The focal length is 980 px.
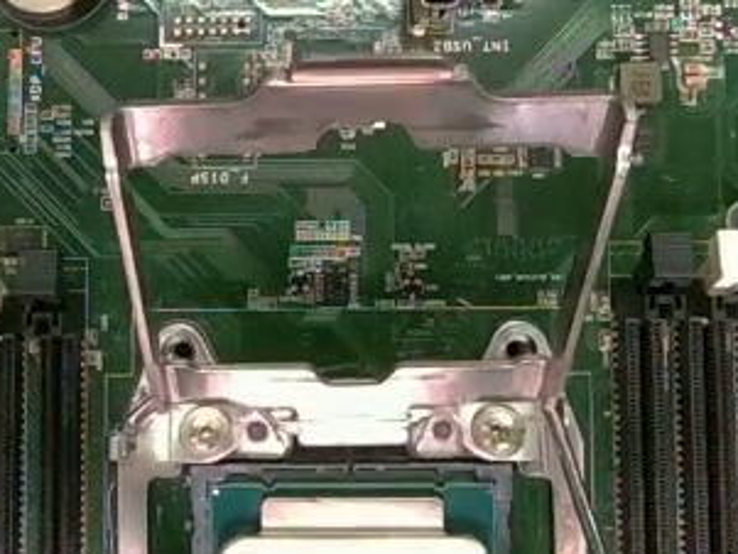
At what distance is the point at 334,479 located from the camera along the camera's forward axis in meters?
0.157

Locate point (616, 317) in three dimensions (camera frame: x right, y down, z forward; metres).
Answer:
(0.040, 0.006, 0.165)

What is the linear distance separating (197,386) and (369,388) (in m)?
0.027

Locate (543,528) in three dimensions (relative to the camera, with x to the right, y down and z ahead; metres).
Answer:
(0.028, 0.040, 0.163)

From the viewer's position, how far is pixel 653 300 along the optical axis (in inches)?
6.12

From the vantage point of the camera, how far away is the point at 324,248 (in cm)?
16.2

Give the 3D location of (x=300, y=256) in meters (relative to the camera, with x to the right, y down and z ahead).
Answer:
(-0.012, -0.004, 0.162)

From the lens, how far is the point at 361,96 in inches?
6.11

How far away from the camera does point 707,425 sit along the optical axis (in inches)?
6.43

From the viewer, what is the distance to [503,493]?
0.523 ft

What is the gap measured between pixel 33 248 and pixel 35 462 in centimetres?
3.7

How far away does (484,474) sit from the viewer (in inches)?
6.27

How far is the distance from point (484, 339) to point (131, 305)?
5.9 centimetres

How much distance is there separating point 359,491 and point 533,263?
47 mm

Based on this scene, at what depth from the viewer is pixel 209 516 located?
0.512 feet

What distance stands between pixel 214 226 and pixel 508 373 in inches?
2.12

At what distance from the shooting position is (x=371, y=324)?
0.163 metres

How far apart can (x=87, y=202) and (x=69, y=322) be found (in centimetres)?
2.0
